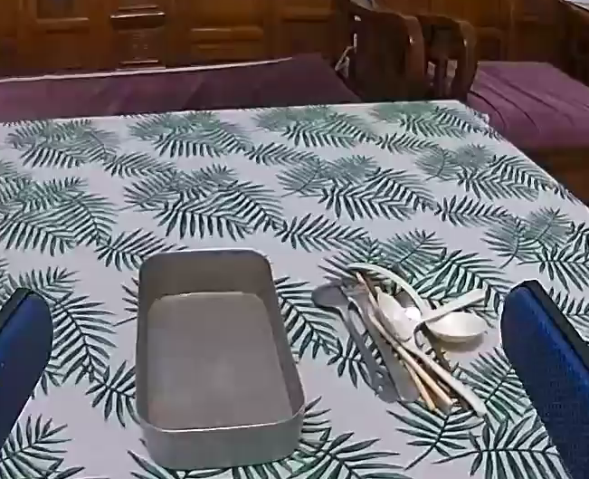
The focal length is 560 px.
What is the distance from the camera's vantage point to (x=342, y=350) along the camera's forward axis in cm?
51.0

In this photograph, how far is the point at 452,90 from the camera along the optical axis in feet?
3.809

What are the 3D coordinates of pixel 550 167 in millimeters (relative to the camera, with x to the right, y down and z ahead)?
(620, -154, 1240)

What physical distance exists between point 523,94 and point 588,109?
0.607 feet

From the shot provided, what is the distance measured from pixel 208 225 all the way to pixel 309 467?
34.3 cm

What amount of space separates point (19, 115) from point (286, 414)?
41.40 inches

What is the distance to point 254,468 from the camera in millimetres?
402

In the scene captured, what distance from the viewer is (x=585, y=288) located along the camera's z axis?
0.585m

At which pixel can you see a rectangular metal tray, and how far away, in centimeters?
(220, 365), 48.4 centimeters

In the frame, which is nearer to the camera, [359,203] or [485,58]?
[359,203]

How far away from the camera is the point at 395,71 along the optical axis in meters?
1.141

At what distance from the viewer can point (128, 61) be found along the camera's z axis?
4.763 ft

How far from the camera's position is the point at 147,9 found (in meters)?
1.417

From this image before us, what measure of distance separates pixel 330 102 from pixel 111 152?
668 mm

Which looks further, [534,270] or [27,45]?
[27,45]

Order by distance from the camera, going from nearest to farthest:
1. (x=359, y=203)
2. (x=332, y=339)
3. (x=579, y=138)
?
(x=332, y=339) → (x=359, y=203) → (x=579, y=138)

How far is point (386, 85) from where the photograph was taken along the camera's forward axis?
1.210 metres

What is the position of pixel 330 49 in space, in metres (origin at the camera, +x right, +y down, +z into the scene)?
(0.109, -0.556, 1.569)
